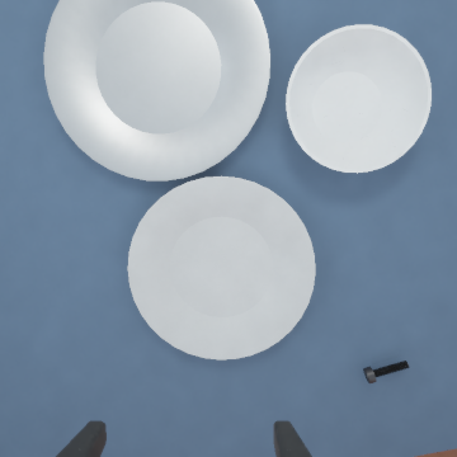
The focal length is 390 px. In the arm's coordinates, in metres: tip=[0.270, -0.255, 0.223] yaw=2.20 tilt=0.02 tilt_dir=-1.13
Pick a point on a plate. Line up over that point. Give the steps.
Plate: at (221, 268)
Going straight down, the gripper lands at: (218, 271)
Gap right in the picture ≈ 0.002 m
Gap up in the picture ≈ 0.003 m
Picture right, in the arm's axes = (cos(yaw), sin(yaw)) = (cos(2.20), sin(2.20)) = (-0.589, 0.808)
Picture up, in the arm's axes = (-sin(yaw), cos(yaw)) = (-0.808, -0.589)
Move = gap right · picture right + gap up · picture up = 0.002 · (-0.589, 0.808) + 0.003 · (-0.808, -0.589) = (-0.004, 0.000) m
Target = tip + move = (0.270, -0.255) + (-0.004, 0.000) = (0.266, -0.255) m
Length of the move = √((-0.004)² + 0.000²) = 0.004 m
Lined up to begin with (within 0.02 m)? 0.004 < 0.02, so yes
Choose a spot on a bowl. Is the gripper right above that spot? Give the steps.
Bowl: at (358, 98)
Going straight down, the gripper lands at: (218, 271)
Gap right in the picture ≈ 0.130 m
Gap up in the picture ≈ 0.162 m
Picture right, in the arm's axes = (cos(yaw), sin(yaw)) = (cos(2.20), sin(2.20)) = (-0.589, 0.808)
Picture up, in the arm's axes = (-sin(yaw), cos(yaw)) = (-0.808, -0.589)
Move = gap right · picture right + gap up · picture up = 0.130 · (-0.589, 0.808) + 0.162 · (-0.808, -0.589) = (-0.207, 0.010) m
Target = tip + move = (0.270, -0.255) + (-0.207, 0.010) = (0.063, -0.245) m
Length of the move = √((-0.207)² + 0.010²) = 0.207 m
Lined up (within 0.02 m)? 0.207 ≥ 0.02, so no
